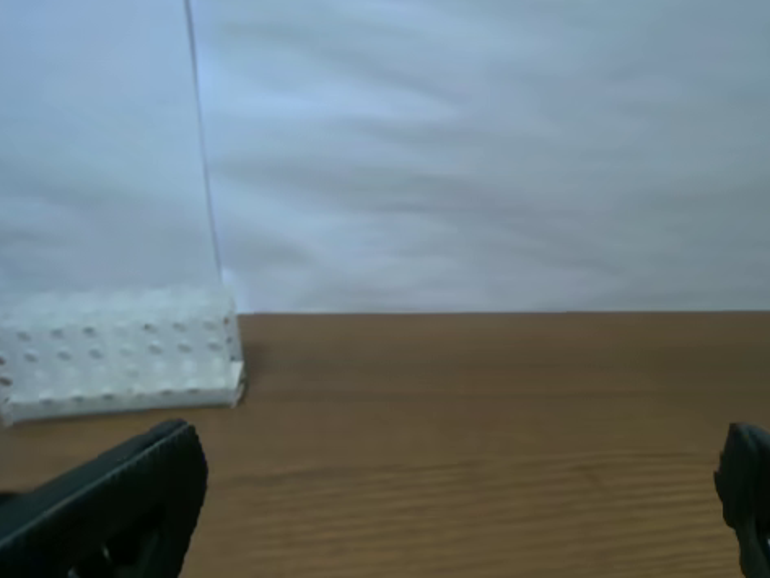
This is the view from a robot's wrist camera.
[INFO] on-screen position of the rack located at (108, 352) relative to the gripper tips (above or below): above
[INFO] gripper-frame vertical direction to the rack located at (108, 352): down
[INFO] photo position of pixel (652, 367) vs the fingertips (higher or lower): higher
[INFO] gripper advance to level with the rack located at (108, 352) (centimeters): 26.9
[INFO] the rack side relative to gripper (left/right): left
